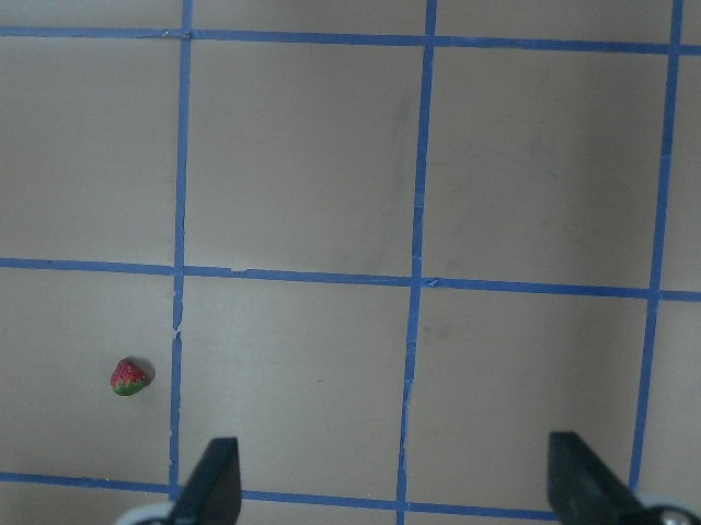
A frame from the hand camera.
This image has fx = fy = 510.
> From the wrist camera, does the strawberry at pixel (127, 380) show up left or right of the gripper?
left
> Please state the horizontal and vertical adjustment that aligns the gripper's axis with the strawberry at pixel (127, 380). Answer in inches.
9.5 inches to the left / 3.8 inches down
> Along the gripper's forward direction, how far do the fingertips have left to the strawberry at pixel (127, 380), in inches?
roughly 13.4 inches
